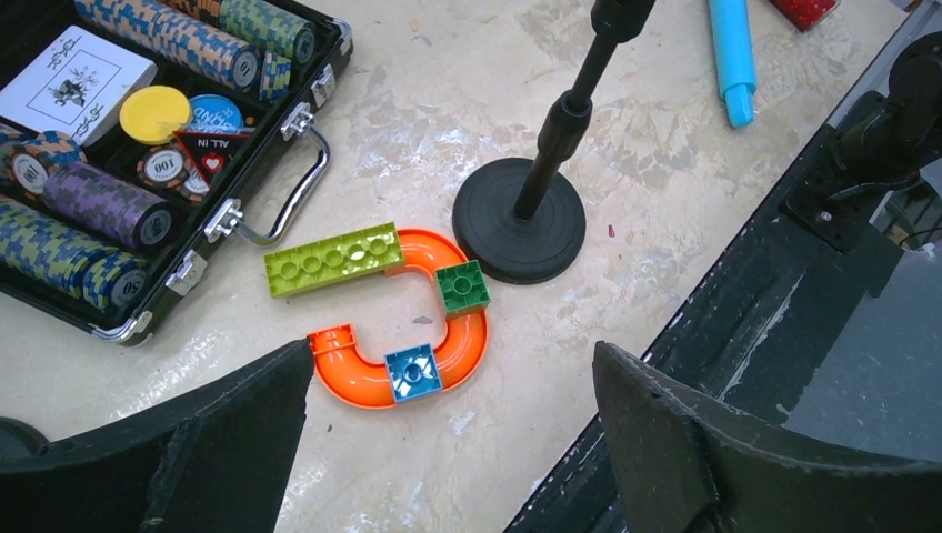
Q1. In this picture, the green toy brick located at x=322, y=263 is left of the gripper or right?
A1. From what I can see, left.

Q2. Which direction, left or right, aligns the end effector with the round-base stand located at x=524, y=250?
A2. I'm going with right.

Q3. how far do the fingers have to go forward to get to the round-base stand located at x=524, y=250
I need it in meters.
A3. Around 0.181 meters forward.

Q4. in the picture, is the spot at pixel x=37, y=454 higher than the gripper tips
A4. No.

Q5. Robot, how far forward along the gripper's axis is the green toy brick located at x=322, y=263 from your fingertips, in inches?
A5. Looks like 6.0 inches.

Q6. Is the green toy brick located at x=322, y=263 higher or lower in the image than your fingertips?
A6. In the image, the green toy brick located at x=322, y=263 appears higher than the fingertips.

